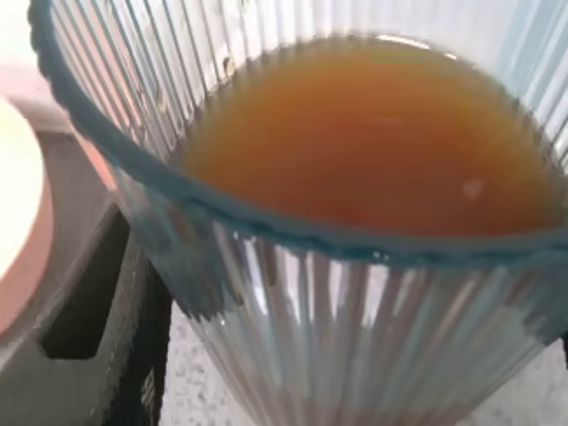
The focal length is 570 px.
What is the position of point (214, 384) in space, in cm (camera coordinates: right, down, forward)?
(-3.3, 8.2, 27.2)

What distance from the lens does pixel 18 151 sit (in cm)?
27.3

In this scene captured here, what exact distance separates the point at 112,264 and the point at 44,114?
0.281 metres

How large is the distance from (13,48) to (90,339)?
27.6cm

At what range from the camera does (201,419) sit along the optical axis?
0.264 metres

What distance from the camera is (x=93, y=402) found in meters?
0.073

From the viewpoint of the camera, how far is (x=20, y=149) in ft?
0.889

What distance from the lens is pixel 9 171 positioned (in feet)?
0.948

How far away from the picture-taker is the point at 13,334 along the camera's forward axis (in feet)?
0.938

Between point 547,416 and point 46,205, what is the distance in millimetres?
251

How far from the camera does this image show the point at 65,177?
1.106ft

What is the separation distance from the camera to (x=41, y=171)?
0.819 feet

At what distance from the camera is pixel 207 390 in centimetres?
27.1

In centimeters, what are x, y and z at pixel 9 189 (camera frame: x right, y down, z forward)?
(-13.9, -1.2, 29.5)

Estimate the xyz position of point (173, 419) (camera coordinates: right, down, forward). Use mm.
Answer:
(-50, 96, 264)
